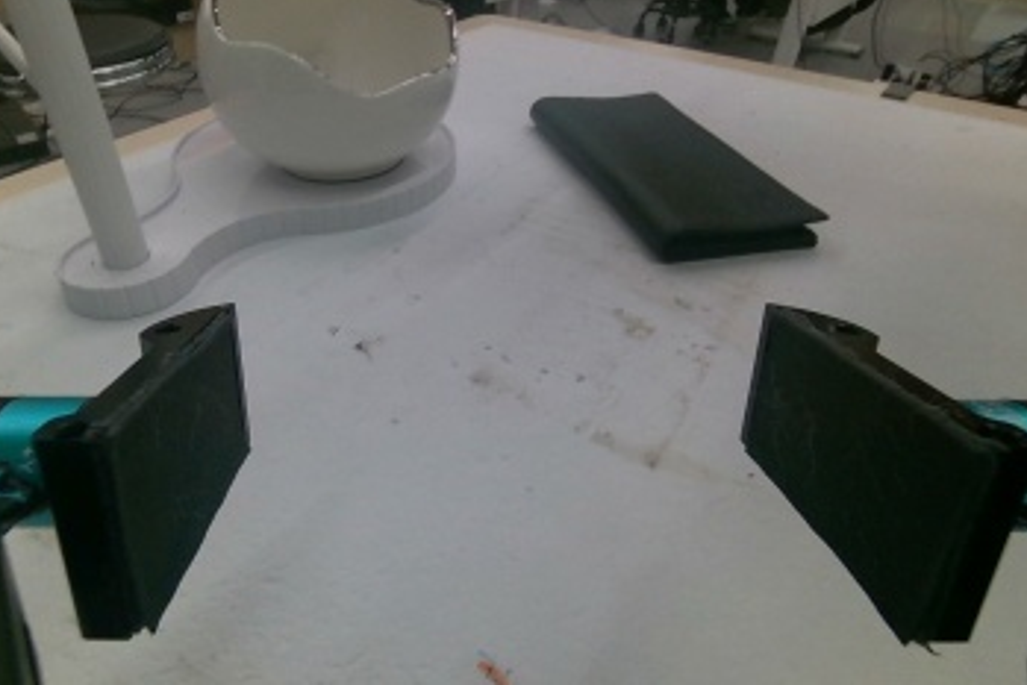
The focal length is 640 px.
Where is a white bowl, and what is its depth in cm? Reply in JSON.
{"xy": [316, 39], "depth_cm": 37.6}
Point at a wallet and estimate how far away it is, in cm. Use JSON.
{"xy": [704, 207], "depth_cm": 32.1}
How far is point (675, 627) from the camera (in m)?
0.172
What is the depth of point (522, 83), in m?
0.523
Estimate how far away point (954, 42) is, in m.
2.450
